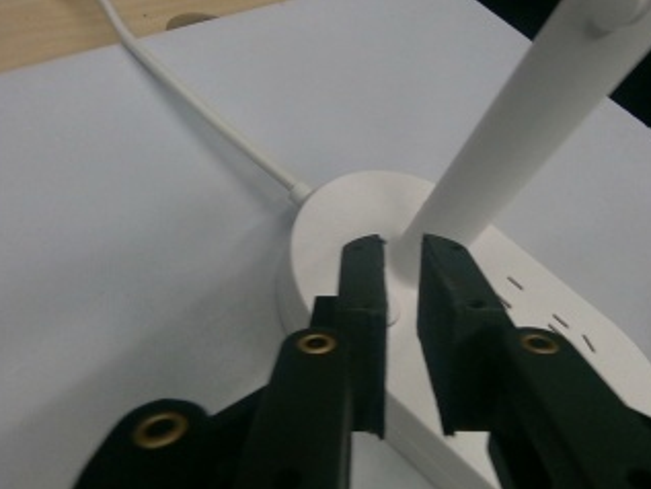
From the camera's viewpoint, is pixel x=212, y=280 closer in than the stem at pixel x=524, y=122? Return a boolean.
=> False
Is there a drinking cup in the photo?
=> No, there is no drinking cup in view.
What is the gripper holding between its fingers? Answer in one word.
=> Nothing
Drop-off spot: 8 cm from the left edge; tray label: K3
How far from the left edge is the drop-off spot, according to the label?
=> The label says the drop-off spot is 8 cm from the left edge.
How far off is pixel x=265, y=56 from whoever took this picture in millimetres?
=> Approximately 279 mm
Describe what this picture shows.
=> Two dark gripper fingers reach over a white device with a rounded base, a slanted post and a pale cable, resting on a white surface.
